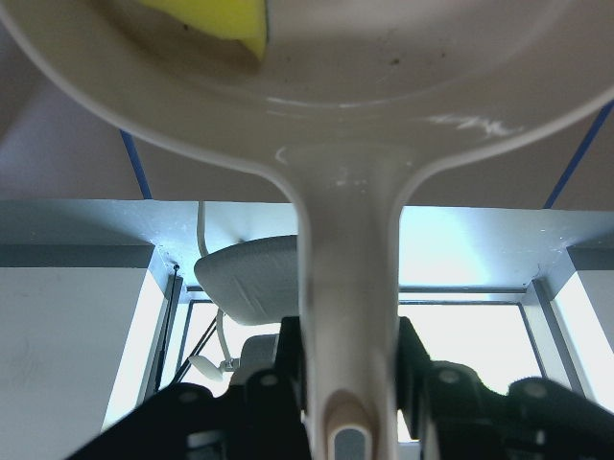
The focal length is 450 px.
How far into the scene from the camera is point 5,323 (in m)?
1.674

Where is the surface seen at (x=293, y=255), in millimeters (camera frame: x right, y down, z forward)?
(-60, 74, 1246)

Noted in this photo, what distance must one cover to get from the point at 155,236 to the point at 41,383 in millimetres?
672

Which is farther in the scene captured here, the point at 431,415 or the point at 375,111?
the point at 375,111

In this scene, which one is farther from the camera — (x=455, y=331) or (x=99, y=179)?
(x=455, y=331)

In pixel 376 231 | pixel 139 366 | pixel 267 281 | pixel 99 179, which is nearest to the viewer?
pixel 376 231

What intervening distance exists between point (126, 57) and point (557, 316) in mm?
2229

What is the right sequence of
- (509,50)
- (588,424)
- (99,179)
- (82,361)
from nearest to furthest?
(588,424), (509,50), (99,179), (82,361)

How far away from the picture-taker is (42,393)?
1503 millimetres

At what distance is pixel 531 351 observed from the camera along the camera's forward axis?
2.105 meters

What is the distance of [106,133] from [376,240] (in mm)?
408

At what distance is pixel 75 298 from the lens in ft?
5.777

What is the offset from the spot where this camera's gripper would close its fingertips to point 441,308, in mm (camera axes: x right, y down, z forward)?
(629, 361, 2100)

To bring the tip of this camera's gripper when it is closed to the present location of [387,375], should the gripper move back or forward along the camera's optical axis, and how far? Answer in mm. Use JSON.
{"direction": "back", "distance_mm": 26}

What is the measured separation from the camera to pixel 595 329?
1.749m

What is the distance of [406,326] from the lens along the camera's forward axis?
143mm

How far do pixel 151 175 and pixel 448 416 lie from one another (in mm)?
472

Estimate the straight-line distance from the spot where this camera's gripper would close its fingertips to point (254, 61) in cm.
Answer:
11.0

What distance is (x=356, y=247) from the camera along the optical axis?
0.436 feet

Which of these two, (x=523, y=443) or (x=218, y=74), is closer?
(x=523, y=443)

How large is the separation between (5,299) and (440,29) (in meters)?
2.046

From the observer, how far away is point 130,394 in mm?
1662

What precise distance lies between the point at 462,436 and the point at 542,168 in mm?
484

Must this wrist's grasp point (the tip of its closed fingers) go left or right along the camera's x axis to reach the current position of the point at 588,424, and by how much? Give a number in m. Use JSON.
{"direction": "right", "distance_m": 0.044}

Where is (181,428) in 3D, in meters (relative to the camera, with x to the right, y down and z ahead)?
(-0.028, 0.042, 0.095)

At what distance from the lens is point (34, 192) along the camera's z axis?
51.6 centimetres

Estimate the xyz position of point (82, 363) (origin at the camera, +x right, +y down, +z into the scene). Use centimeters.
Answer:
(-82.1, 47.6, 157.7)
